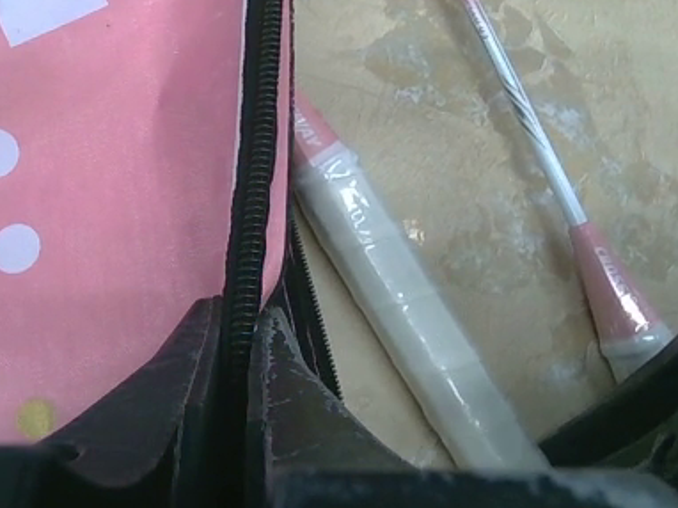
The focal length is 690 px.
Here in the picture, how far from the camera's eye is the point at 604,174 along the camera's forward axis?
29.3cm

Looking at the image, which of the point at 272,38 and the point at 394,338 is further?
the point at 394,338

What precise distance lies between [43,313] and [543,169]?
0.633ft

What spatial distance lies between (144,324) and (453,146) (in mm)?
157

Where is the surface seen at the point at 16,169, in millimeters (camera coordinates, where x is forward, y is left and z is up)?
(161, 78, 20)

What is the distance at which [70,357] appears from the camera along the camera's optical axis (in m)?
0.15

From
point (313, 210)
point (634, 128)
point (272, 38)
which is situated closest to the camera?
point (272, 38)

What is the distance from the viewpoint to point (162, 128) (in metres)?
0.15

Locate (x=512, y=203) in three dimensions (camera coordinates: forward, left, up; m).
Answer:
(0.275, -0.067, 0.020)

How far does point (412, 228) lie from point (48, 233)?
13.7cm

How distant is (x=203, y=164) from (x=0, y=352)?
6.6 centimetres

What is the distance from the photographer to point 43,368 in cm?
15.6

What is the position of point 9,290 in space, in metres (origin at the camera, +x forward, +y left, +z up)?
(0.158, 0.078, -0.009)

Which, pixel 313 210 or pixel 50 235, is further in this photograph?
pixel 313 210

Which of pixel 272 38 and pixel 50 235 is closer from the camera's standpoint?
pixel 272 38

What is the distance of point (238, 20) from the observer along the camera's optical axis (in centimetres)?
15.2

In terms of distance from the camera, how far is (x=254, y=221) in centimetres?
12.9

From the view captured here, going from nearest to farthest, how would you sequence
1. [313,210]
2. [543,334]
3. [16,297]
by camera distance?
[16,297] → [313,210] → [543,334]

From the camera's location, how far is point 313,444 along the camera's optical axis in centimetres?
7.8

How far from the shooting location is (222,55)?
0.15 m

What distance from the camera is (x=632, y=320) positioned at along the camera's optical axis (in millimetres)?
262

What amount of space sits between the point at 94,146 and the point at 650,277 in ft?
0.76

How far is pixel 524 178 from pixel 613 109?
0.192ft
